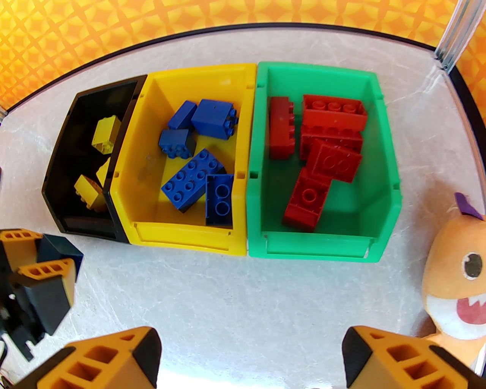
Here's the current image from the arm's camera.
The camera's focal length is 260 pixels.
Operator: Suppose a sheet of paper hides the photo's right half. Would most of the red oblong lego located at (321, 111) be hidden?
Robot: yes
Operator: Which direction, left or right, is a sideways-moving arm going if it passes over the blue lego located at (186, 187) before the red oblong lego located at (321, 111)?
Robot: right
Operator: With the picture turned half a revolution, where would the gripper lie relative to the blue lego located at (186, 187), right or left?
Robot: left
